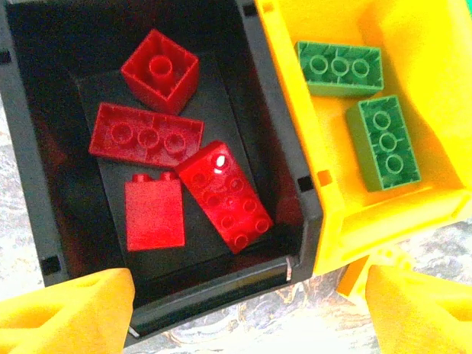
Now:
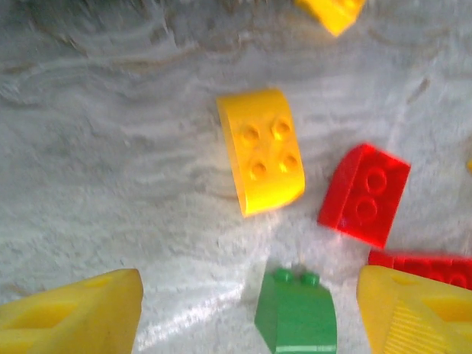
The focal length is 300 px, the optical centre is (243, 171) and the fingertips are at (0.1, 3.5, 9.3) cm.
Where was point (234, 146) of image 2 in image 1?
out of view
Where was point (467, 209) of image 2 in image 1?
out of view
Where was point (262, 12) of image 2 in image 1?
[311, 300]
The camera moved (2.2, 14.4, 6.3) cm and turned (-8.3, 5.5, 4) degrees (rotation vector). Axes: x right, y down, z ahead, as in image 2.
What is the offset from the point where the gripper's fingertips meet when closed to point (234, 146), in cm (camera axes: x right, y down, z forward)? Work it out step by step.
In image 1: out of view, so can't triangulate
Depth by eye ~ 14.1 cm
Right of the camera = (x - centre x) * depth / focal length = (234 - 243) * 14.1 / 300 = -0.4 cm
Down from the camera = (y - centre y) * depth / focal length = (146 - 171) * 14.1 / 300 = -1.2 cm
Offset = (right, down, depth) - fingertips = (-0.4, -1.2, 14.1) - (0.1, 3.5, 9.3) = (-0.5, -4.7, 4.8) cm
Between the fingers? no
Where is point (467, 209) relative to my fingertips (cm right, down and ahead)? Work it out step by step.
In image 1: out of view, so can't triangulate
Depth by eye ~ 19.8 cm
Right of the camera ~ 15.0 cm
Down from the camera ~ 2.5 cm
Offset = (right, down, depth) - fingertips = (15.0, 2.5, 19.8) - (0.1, 3.5, 9.3) = (14.9, -1.0, 10.5) cm
Between the fingers? no
